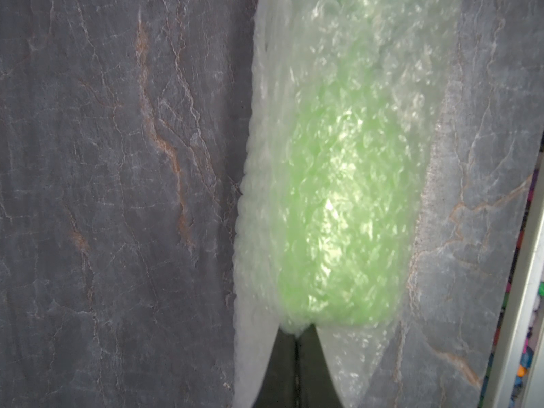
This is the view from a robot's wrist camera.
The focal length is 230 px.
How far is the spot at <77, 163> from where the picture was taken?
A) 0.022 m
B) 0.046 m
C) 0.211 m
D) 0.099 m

C) 0.211 m

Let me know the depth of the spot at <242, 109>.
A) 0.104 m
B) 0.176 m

B) 0.176 m

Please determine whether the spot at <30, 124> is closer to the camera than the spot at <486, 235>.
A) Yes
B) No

B) No

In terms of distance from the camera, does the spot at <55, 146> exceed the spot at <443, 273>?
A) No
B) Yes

B) Yes

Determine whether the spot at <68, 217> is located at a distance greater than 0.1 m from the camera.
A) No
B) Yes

B) Yes

